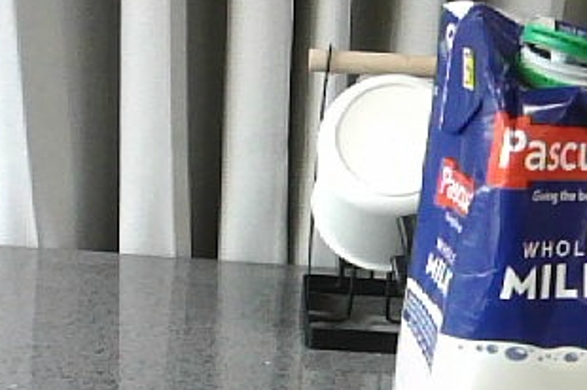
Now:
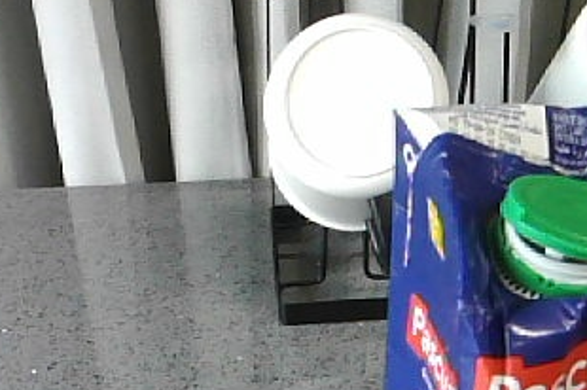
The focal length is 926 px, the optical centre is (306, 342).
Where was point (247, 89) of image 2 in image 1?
[293, 184]
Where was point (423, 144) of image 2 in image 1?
[462, 15]
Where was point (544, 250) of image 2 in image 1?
[550, 55]
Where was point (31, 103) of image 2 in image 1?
[103, 180]
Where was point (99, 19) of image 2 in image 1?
[176, 110]
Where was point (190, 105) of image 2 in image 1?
[242, 192]
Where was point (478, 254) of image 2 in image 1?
[501, 59]
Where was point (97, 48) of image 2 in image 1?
[171, 133]
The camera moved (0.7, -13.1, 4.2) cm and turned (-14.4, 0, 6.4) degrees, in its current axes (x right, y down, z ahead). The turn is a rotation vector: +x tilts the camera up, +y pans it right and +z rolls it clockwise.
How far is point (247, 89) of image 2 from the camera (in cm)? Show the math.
In image 1: (293, 184)
Lens distortion: small
Corrected for the turn = (293, 184) rotated by (14.4, 0, -6.4) degrees = (259, -69)
Parallax in y = -69 - 89 = -158 px
Pixels from centre = -69 - 342 = -411 px
Depth = (focal length * move down - pixels from centre * move ahead) / parallax = (926 * (-13.1) - (-411) * 4.2) / (-158) = (-12130.6 - (-1726.2)) / (-158) = -10404.4 / (-158) = 65.9 cm
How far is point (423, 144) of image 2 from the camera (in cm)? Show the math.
In image 1: (462, 15)
Lens distortion: small
Corrected for the turn = (462, 15) rotated by (14.4, 0, -6.4) degrees = (427, -297)
Parallax in y = -297 - 144 = -441 px
Pixels from centre = -297 - 342 = -639 px
Depth = (focal length * move down - pixels from centre * move ahead) / parallax = (926 * (-13.1) - (-639) * 4.2) / (-441) = (-12130.6 - (-2683.8)) / (-441) = -9446.8 / (-441) = 21.4 cm
